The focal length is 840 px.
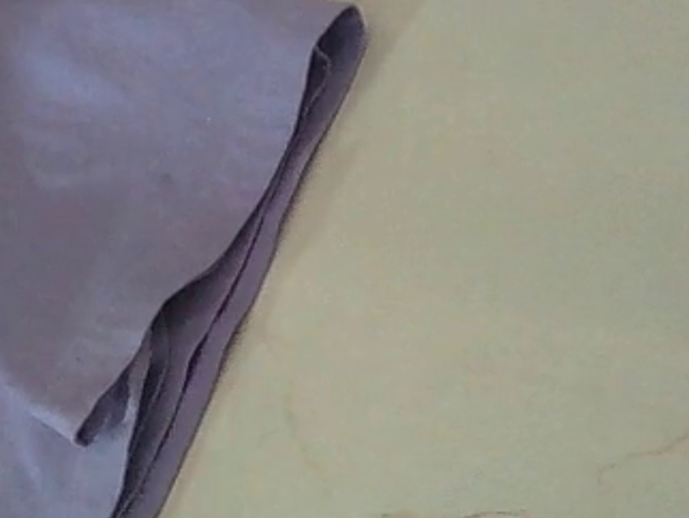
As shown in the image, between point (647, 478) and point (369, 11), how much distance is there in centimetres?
16.4

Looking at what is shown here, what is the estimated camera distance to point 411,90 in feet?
0.839

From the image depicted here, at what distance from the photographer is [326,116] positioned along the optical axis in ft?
0.862

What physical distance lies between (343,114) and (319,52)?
23mm

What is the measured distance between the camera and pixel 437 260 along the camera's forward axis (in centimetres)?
23.2

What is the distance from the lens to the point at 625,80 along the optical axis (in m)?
0.230

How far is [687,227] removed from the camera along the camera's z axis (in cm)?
21.0

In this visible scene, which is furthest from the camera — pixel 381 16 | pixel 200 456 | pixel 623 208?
pixel 381 16

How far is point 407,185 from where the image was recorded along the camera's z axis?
244mm

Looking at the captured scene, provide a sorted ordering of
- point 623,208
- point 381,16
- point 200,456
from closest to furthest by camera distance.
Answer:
point 623,208 < point 200,456 < point 381,16

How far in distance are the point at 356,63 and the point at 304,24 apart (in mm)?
20

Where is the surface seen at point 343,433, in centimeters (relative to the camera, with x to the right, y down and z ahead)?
(0.0, 4.7, 22.5)

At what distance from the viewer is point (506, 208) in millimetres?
230

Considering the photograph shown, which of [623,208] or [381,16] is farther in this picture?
[381,16]

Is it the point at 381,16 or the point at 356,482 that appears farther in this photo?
the point at 381,16

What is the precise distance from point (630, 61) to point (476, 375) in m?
0.095

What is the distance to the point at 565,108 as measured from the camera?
234 mm

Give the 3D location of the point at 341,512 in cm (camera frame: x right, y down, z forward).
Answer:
(-0.1, 6.6, 21.7)

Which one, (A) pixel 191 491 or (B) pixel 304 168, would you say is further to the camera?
(B) pixel 304 168

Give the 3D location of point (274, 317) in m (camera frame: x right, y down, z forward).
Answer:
(-0.021, 0.017, 0.246)

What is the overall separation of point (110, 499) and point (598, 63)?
0.183 metres

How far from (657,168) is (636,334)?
4.4 centimetres

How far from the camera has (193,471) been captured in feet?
0.782
